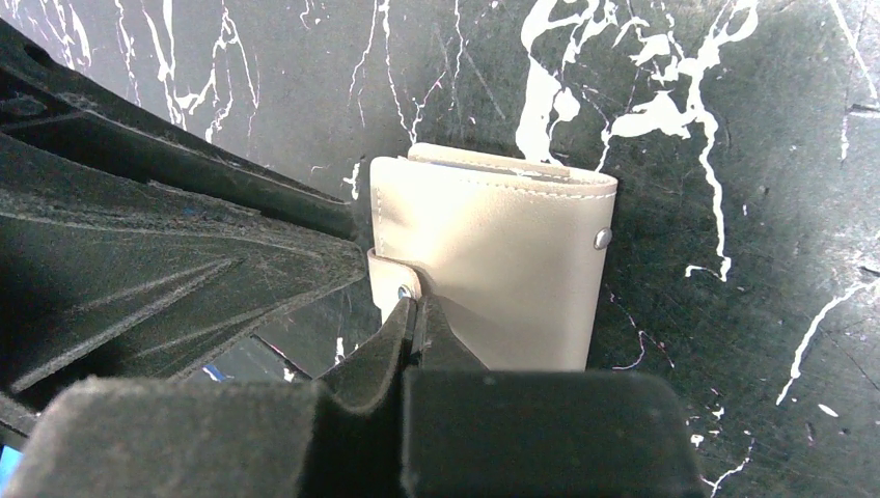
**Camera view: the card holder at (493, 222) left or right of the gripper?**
right

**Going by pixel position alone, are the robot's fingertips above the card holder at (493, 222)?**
no

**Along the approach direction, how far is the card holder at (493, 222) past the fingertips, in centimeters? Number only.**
1.0

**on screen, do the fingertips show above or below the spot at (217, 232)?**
below

